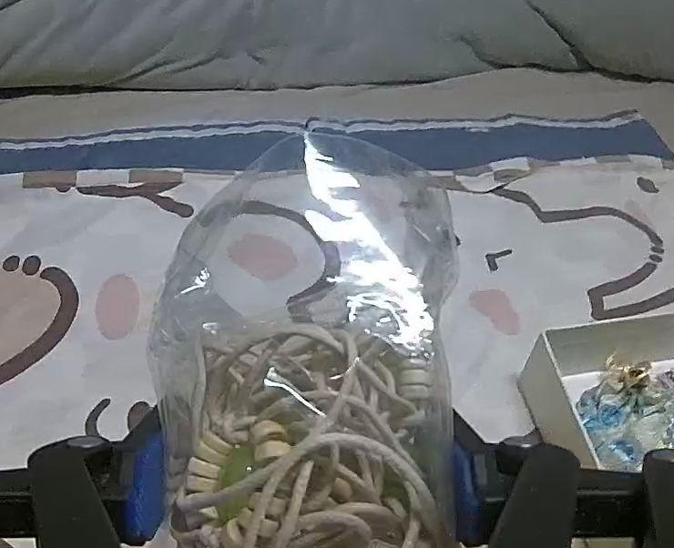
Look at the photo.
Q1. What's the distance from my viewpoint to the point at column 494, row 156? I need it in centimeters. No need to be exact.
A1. 62 cm.

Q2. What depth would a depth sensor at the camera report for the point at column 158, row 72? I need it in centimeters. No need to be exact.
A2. 62 cm.

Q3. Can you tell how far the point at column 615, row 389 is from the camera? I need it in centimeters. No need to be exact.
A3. 40 cm.

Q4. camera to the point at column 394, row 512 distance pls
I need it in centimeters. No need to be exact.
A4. 11 cm.

